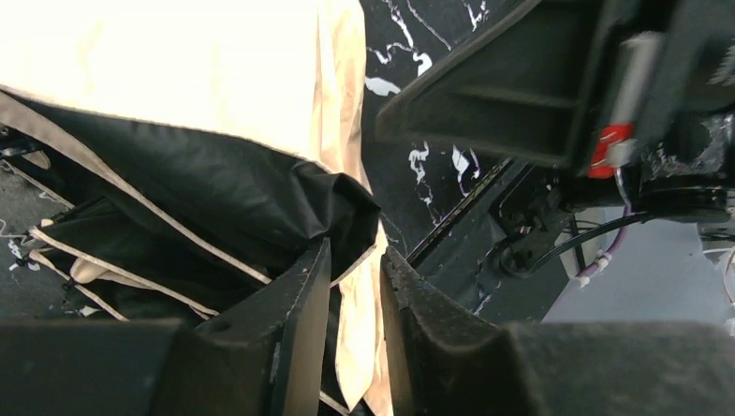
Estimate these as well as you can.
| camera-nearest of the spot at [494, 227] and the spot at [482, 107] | The spot at [482, 107] |
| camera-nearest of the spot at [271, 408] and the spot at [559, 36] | The spot at [271, 408] |
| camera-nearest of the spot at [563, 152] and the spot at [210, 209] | The spot at [210, 209] |
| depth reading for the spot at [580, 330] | 0.03 meters |
